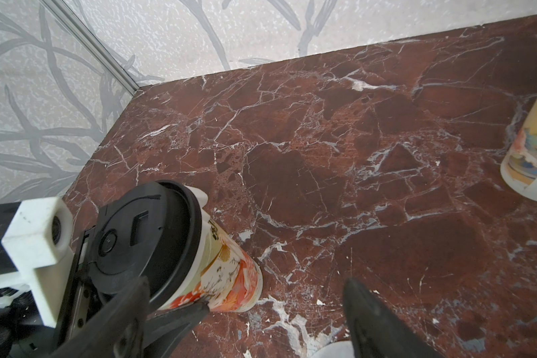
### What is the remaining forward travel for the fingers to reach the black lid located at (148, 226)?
That'd be 0.050 metres.

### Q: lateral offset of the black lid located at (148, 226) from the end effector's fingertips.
That's 0.062 metres left.

